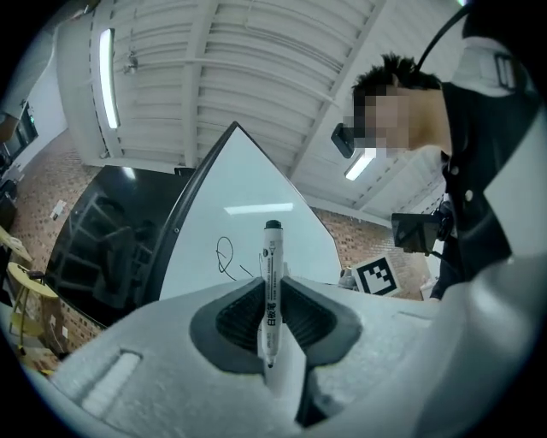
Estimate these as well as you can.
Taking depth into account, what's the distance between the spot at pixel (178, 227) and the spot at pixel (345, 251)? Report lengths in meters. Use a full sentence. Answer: The vector from the spot at pixel (178, 227) to the spot at pixel (345, 251) has a length of 2.049 m.
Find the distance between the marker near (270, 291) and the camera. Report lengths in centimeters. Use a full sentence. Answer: The depth of the marker near (270, 291) is 9.6 cm.
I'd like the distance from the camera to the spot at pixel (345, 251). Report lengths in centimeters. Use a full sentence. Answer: The spot at pixel (345, 251) lies at roughly 173.8 cm from the camera.
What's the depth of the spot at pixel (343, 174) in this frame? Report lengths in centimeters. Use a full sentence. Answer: Looking through the camera, the spot at pixel (343, 174) is about 202.9 cm away.
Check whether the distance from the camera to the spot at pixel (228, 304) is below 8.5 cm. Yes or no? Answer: Yes.
